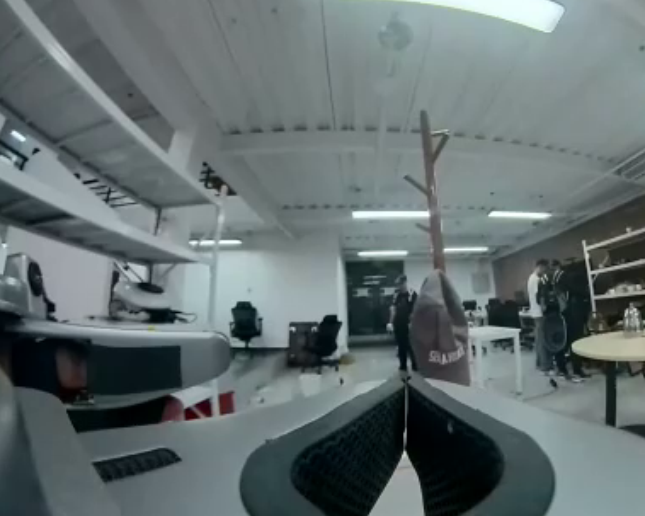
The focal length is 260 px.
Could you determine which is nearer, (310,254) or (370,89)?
(370,89)

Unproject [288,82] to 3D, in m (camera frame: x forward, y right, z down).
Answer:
(1.856, -0.334, -1.363)

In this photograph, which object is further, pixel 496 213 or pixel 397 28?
pixel 496 213

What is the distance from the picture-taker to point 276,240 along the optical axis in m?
5.00

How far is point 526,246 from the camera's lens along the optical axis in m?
3.74

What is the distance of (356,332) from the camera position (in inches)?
200.94

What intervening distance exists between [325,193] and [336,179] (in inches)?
18.46

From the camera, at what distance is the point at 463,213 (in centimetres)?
380.7

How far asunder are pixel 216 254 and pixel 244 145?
1333 millimetres

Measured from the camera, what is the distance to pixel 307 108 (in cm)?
213.8

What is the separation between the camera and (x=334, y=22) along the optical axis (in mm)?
1301

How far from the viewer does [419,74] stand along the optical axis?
1581 millimetres

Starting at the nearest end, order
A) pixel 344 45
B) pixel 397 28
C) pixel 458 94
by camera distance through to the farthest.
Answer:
pixel 397 28, pixel 344 45, pixel 458 94

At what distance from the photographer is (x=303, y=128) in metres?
2.42

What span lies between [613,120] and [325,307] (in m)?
4.99

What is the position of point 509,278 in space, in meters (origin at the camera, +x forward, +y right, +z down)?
(4.058, 3.550, 0.421)

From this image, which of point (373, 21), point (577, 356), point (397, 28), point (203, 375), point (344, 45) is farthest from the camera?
point (577, 356)

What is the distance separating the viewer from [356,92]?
188.4 centimetres

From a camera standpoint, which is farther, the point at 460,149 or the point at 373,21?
the point at 460,149

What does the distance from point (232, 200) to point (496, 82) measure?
411.6 centimetres

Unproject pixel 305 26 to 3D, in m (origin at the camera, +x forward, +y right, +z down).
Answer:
(1.351, -0.204, -1.453)

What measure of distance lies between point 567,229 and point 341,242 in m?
4.23

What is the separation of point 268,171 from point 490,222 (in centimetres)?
370.7
